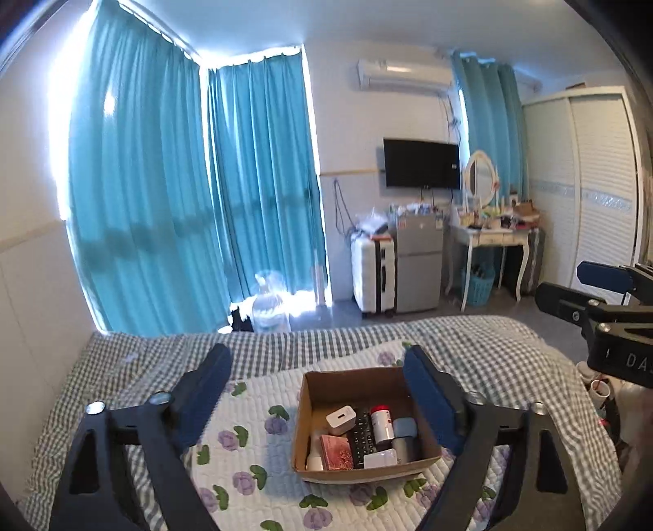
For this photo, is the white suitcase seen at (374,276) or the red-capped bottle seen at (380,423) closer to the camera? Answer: the red-capped bottle
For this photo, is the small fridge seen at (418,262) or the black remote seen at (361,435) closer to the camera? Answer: the black remote
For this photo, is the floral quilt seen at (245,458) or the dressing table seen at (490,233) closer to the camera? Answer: the floral quilt
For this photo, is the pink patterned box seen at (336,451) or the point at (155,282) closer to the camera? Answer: the pink patterned box seen at (336,451)
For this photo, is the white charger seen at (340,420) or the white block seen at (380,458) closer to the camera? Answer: the white block
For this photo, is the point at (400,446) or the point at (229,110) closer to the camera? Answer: the point at (400,446)
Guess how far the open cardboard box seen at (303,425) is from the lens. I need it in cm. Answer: 36.6 cm
